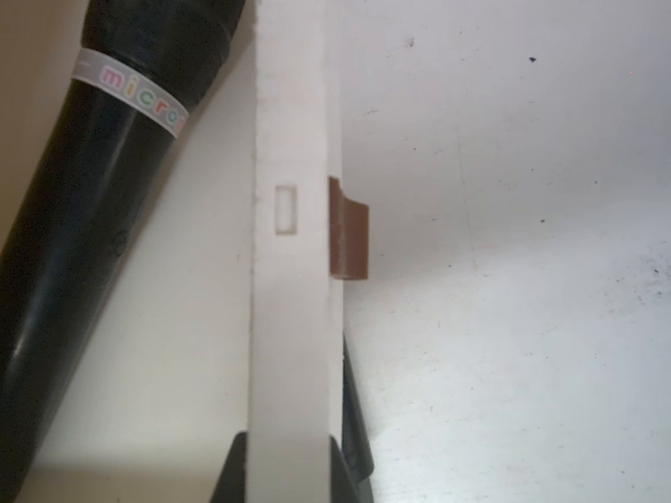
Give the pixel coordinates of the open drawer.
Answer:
(201,314)

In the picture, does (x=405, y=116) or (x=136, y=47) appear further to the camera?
(x=405, y=116)

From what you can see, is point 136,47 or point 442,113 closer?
point 136,47

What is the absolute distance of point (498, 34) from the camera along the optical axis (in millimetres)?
245

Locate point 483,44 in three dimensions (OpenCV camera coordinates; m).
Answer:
(0.088, -0.119, 0.244)

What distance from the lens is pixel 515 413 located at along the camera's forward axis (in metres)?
0.218

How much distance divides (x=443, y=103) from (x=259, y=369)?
0.703 ft

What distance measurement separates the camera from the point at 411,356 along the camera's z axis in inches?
8.73

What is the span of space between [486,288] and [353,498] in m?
0.172

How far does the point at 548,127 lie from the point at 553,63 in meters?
0.037

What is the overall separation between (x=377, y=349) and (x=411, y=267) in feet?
0.157

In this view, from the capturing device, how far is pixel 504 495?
0.702ft

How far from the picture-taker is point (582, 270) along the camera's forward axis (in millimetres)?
227

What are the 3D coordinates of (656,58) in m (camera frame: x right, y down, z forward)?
(0.179, -0.103, 0.241)

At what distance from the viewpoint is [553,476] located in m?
0.215

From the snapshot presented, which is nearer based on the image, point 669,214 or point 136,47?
point 136,47

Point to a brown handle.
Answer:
(349, 228)

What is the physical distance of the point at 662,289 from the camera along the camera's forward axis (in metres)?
0.226

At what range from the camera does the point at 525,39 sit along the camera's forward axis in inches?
9.62

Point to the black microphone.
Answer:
(89, 233)
